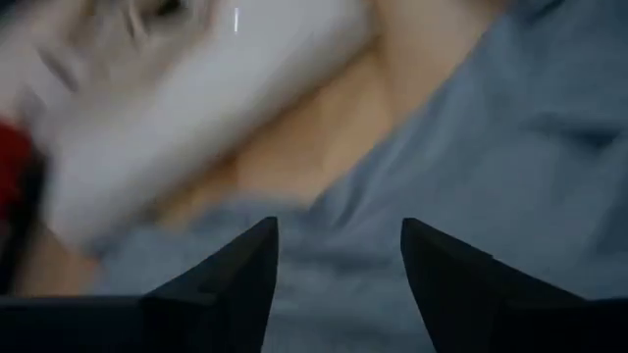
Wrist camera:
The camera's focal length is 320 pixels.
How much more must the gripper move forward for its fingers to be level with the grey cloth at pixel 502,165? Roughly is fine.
5 cm.
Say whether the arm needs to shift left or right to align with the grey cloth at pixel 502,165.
Should be right.
